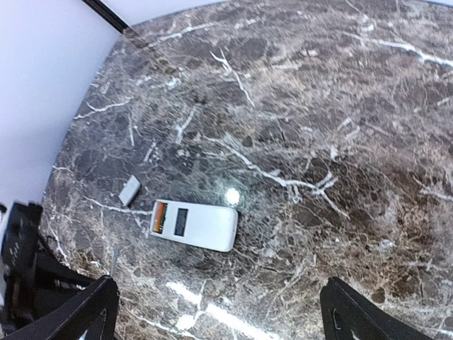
hey, could you tell me where the batteries is compared to the gripper's fingertips? i'd like x, y, z in cm, with the camera's axes being x right, y down, z forward.
(-8.7, 1.6, 24.4)
Where in 3D space is the remote, relative to the camera? Use the camera axes x right, y down, z forward and give the answer in cm.
(-2.2, 7.0, 29.4)
